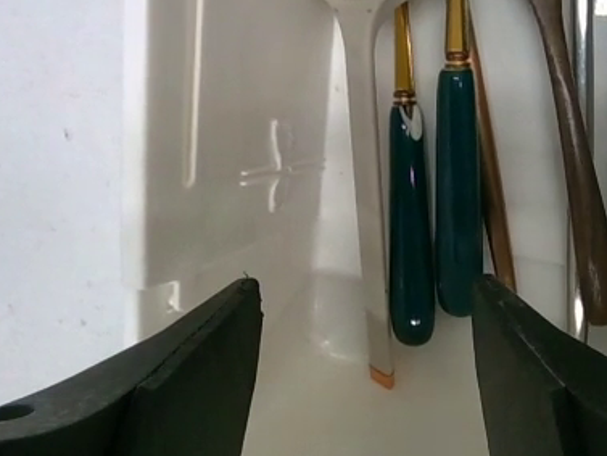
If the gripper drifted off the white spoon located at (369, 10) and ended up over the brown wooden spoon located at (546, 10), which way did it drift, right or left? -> right
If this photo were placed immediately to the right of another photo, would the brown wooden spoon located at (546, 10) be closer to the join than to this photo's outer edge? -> no
